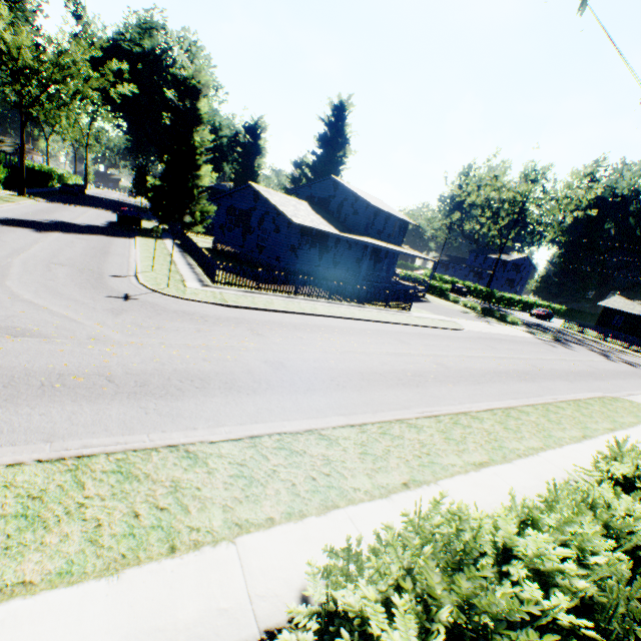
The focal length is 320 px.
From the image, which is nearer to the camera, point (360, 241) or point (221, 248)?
point (360, 241)

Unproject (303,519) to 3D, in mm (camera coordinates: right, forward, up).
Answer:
(-244, 4727, -2932)

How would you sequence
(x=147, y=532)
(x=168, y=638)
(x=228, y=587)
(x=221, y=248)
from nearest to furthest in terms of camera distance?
(x=168, y=638) → (x=228, y=587) → (x=147, y=532) → (x=221, y=248)

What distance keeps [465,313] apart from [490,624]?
33245 millimetres

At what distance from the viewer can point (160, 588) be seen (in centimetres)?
346

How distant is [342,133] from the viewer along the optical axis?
169 feet

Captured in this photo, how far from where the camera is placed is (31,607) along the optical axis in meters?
3.05

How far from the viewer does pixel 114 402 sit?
6305 mm

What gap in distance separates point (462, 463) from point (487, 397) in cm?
553

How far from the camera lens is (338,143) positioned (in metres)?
53.8

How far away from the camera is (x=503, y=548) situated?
3.76 m

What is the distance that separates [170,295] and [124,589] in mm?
11706

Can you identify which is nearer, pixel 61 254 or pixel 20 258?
pixel 20 258

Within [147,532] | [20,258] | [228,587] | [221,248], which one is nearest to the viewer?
[228,587]

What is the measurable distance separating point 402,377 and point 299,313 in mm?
6629

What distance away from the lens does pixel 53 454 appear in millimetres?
4699

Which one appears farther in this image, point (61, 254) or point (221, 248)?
point (221, 248)

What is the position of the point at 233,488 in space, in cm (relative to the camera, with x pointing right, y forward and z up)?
(-133, 493, -258)

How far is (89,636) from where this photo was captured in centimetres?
296

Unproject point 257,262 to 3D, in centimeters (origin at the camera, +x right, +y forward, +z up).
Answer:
(-594, 3044, 547)

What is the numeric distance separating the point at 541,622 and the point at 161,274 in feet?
57.7

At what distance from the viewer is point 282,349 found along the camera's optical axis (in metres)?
11.2

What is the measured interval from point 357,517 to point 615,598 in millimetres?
3194
